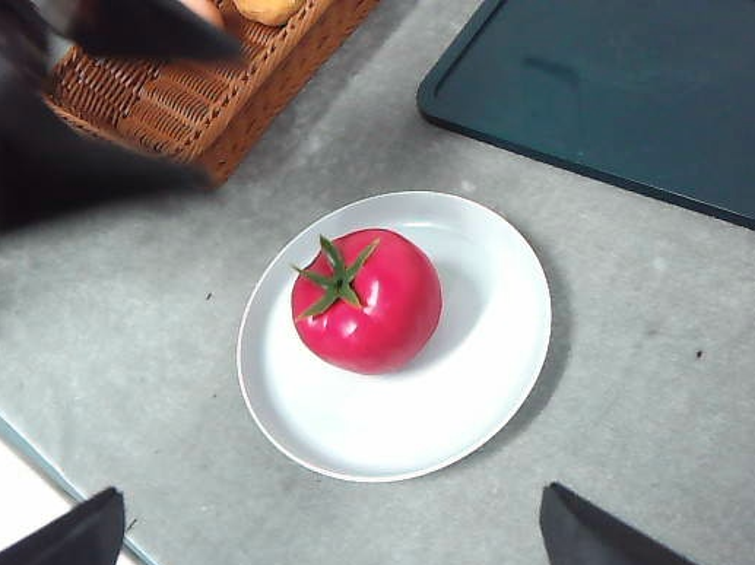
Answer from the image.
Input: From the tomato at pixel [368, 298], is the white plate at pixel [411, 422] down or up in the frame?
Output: Down
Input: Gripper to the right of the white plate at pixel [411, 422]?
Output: Nope
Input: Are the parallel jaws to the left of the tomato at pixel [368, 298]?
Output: Yep
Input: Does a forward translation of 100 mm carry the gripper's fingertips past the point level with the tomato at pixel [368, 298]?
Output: Nope
